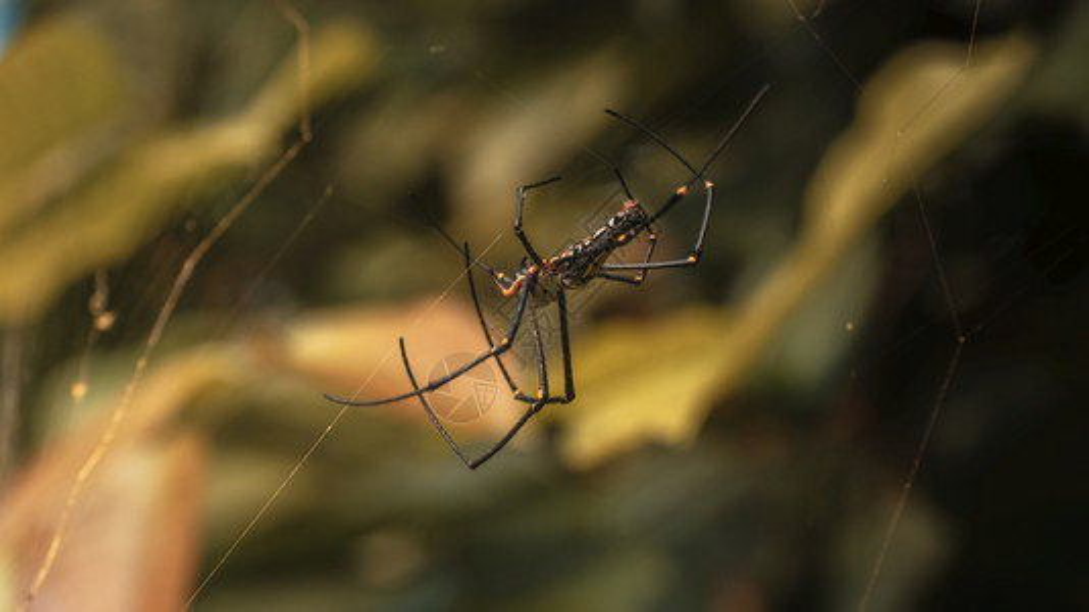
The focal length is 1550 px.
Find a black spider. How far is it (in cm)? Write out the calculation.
Location: (557, 282)
Edge pixels: (427, 413), (765, 90)
Size in the image = sqrt((765 - 427)**2 + (413 - 90)**2) = 468 px
Real size ~ 11.0 cm
Distance = focal length * real size / size in the image = 1550 * 11.0 / 468 = 36.4 cm
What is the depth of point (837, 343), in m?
0.380
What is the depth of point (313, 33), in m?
0.488
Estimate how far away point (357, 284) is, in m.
0.489
